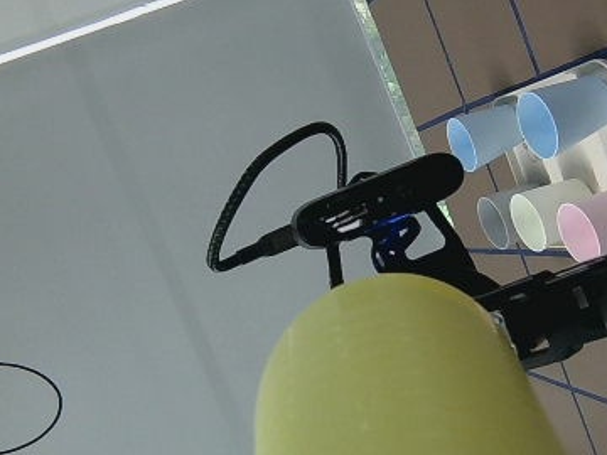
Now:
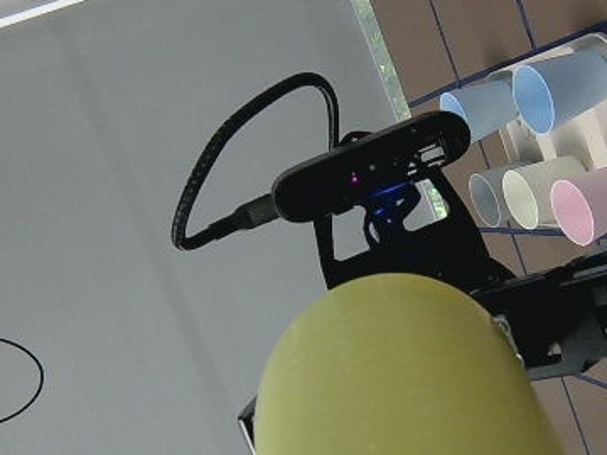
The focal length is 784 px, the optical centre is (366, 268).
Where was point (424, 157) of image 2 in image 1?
moved
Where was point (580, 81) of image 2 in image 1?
[584, 107]
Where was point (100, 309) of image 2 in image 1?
[117, 333]
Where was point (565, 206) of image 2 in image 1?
[571, 228]
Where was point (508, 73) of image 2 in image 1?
[513, 98]
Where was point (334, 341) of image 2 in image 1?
moved
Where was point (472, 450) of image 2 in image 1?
moved
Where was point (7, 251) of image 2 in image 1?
[25, 278]
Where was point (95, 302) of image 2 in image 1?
[112, 326]
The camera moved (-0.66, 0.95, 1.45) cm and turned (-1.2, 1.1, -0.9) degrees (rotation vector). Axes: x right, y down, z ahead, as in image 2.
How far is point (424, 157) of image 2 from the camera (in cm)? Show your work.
In image 1: it moved, so can't triangulate
Estimated depth ≈ 32.9 cm
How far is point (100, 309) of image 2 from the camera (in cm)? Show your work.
In image 1: (117, 333)
Lens distortion: small
Without the rotation = (117, 333) rotated by (1.2, -1.1, 0.9) degrees = (100, 313)
Parallax in y = 313 - 309 = 4 px, too small to triangulate
Estimated depth ≈ 198.8 cm
